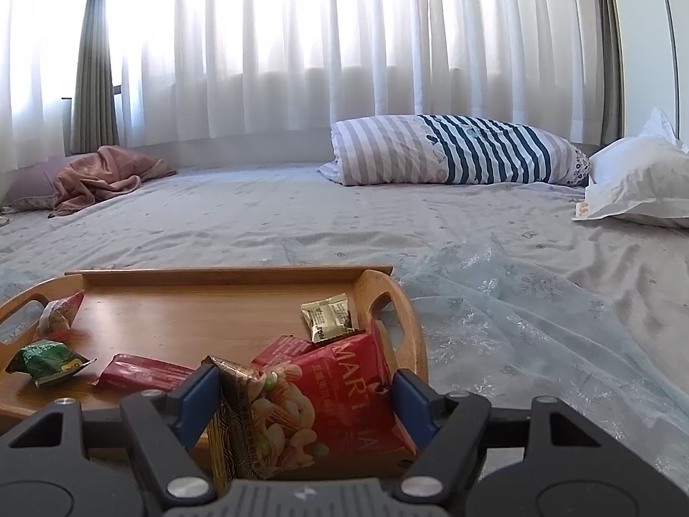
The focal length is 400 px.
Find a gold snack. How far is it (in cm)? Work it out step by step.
Pixel: (327, 318)
Endpoints: (307, 324), (350, 313)
Apparent span = √((350 - 307)² + (324 - 313)²) = 44 px
Real span ≈ 3.6 cm
Distance from the camera = focal length × real span / apparent span = 400 × 3.6 / 44 = 32.7 cm
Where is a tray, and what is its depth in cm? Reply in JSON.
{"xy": [178, 315], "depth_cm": 35.5}
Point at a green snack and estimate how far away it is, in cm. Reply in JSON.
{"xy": [47, 361], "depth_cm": 23.9}
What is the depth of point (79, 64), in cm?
131.7
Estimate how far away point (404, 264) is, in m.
0.417
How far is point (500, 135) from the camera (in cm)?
119.6
